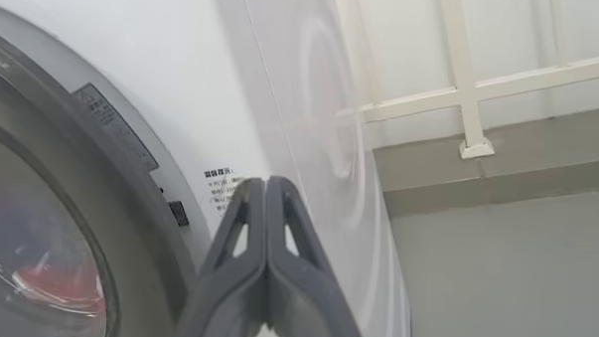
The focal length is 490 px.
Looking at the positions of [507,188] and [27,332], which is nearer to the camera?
[27,332]

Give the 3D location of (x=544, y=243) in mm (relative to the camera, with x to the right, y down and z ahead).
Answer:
(415, 124, 890)

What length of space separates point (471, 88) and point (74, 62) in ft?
2.845

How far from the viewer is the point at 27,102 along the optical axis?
27.6 centimetres

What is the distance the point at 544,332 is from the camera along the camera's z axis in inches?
28.87

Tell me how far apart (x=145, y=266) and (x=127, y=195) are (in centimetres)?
5.0

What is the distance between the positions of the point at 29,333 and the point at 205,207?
1.044 ft

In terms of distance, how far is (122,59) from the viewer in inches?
11.52

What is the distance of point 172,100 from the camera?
0.298 m

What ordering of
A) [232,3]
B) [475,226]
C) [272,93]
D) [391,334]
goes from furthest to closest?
[475,226] → [391,334] → [272,93] → [232,3]

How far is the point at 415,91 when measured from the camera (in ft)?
3.451

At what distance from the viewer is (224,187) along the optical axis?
0.317 meters

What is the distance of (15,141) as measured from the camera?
312 mm

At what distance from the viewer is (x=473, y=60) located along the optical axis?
1.029 meters

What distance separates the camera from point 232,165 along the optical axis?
30.9cm

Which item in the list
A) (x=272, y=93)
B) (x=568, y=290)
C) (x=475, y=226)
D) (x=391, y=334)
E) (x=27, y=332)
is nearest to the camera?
(x=272, y=93)

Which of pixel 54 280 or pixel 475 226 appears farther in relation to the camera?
pixel 475 226

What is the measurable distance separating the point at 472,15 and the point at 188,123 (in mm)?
855

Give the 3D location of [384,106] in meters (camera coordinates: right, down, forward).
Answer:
(0.177, -0.131, 1.039)

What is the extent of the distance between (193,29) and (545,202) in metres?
0.891

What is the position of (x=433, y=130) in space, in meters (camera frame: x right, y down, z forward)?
(0.295, -0.086, 1.115)

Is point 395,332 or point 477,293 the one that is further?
point 477,293

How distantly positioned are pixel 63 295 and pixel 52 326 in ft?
0.106
